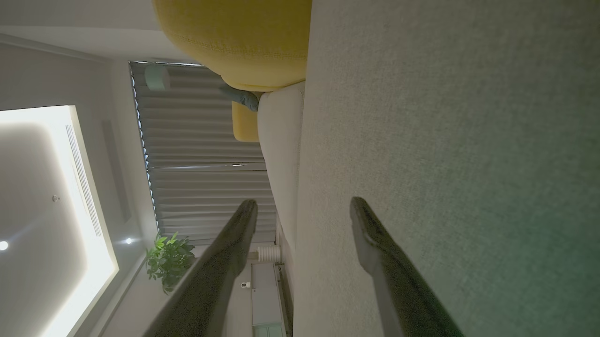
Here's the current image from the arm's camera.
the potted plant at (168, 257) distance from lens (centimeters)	335.3
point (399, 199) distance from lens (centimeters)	14.5
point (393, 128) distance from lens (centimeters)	14.7
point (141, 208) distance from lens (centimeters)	377.6
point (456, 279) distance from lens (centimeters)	11.0
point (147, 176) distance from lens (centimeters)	363.0
